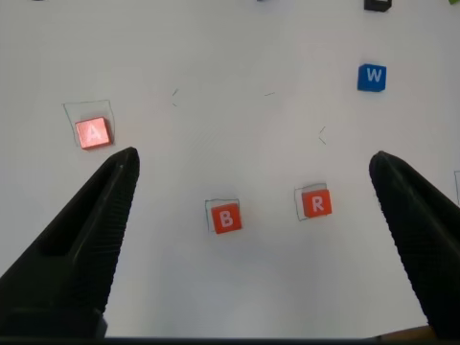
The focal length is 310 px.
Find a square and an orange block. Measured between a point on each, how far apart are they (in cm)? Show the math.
Square: pixel (92, 128), depth ≈ 33.0 cm
Orange block: pixel (226, 214), depth ≈ 35.2 cm
Difference across the image ≈ 17.1 cm
Depth difference = 35.2 - 33.0 = 2.2 cm
Total distance = sqrt(difference across the image^2 + depth difference^2) = sqrt(17.1^2 + 2.2^2) = 17.2 cm
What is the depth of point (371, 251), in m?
0.395
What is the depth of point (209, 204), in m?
0.363
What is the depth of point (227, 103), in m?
0.368
